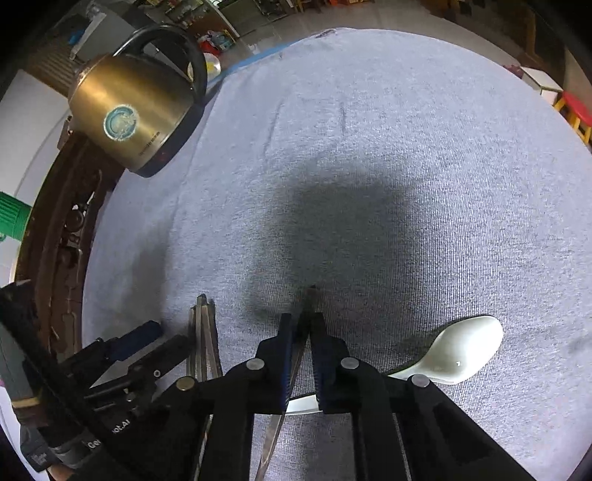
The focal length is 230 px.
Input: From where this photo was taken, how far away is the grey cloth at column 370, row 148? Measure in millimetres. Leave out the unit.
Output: 148
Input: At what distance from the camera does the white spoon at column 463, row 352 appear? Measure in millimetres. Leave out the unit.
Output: 91
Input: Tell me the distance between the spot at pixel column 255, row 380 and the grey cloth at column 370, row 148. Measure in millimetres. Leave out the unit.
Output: 162
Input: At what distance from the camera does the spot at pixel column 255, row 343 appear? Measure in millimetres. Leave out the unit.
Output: 147
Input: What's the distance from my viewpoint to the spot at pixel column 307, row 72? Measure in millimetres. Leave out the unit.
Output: 205
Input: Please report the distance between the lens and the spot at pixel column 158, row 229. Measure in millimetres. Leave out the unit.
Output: 232
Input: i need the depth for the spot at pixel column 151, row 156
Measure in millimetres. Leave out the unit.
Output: 259
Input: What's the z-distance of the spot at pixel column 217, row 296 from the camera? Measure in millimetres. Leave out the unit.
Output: 169
